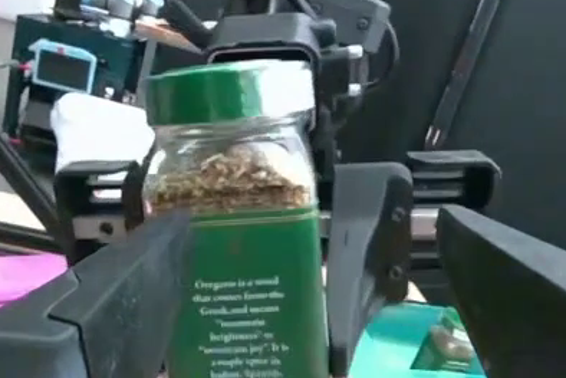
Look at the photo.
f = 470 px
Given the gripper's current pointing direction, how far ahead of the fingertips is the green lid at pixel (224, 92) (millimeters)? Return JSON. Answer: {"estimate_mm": 12}
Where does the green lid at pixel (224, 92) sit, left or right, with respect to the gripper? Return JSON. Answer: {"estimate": "left"}
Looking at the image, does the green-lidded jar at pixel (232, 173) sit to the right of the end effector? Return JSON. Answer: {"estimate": false}
